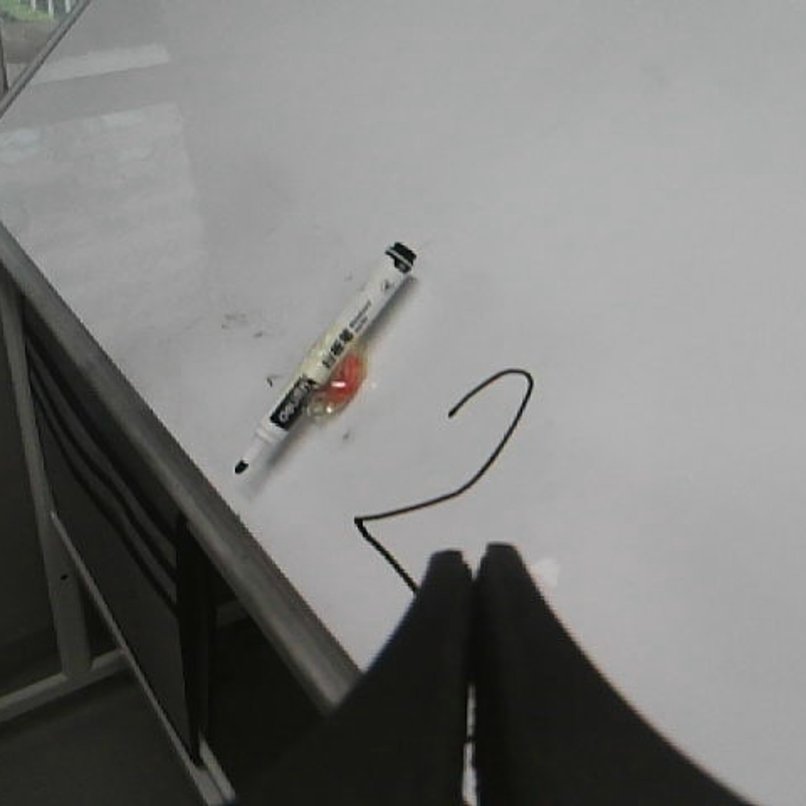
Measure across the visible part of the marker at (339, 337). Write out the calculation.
Real span ≈ 13.6 cm
Edges: (235, 472), (408, 249)
Span in pixels = √((408 - 235)² + (472 - 249)²) = 282 px
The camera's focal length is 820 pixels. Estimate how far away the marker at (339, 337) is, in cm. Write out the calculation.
Distance from the camera = focal length × real span / span in pixels = 820 × 13.6 / 282 = 39.5 cm
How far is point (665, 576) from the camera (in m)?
0.30
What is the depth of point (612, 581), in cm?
30.5
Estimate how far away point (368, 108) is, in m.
0.50
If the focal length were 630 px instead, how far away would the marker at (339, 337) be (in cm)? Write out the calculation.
Distance from the camera = focal length × real span / span in pixels = 630 × 13.6 / 282 = 30.4 cm
